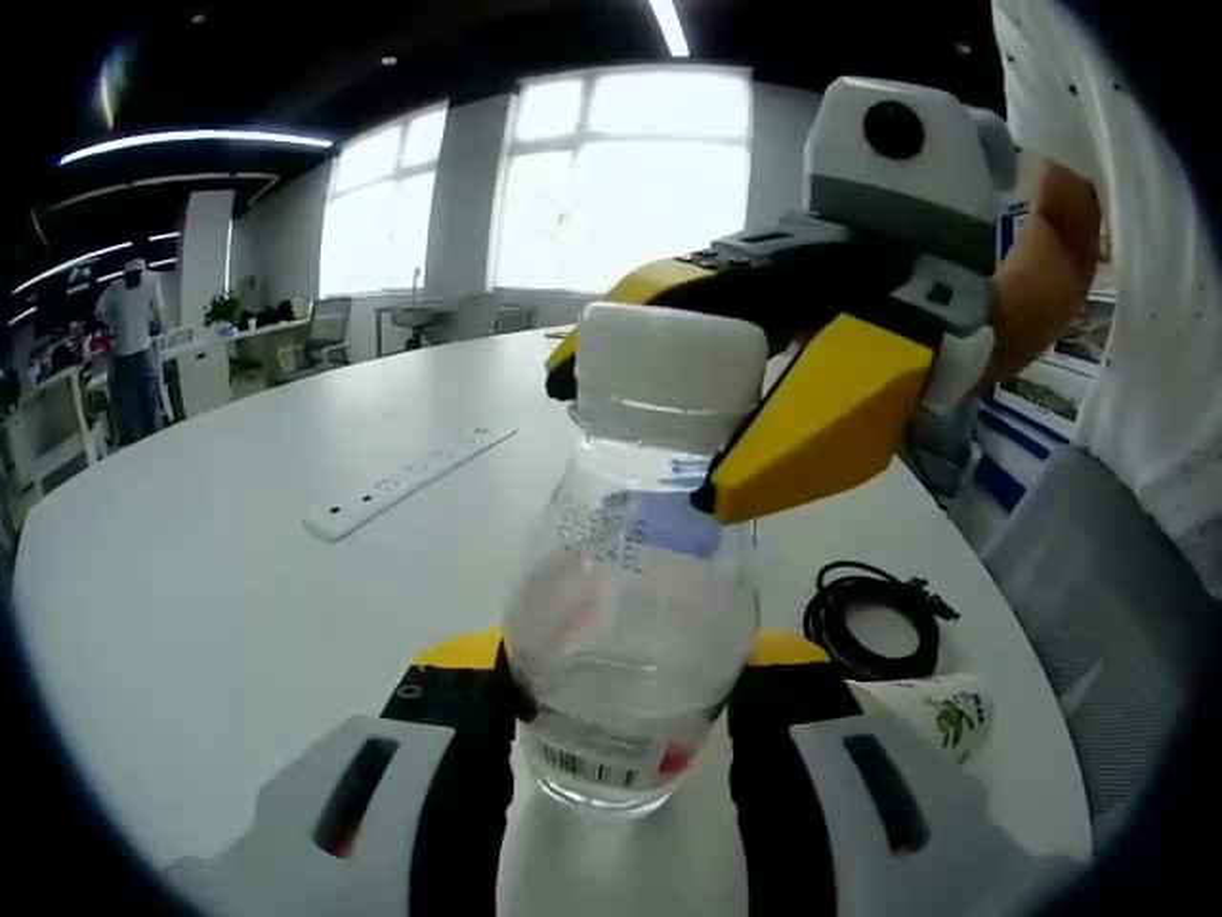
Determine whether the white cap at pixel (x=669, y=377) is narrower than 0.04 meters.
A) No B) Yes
B

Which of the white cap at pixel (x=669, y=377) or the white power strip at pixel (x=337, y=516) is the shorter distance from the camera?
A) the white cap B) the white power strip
A

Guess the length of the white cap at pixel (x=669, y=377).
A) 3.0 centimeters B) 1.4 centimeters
A

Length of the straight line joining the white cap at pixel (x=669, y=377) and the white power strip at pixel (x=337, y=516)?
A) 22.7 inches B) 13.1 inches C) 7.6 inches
B

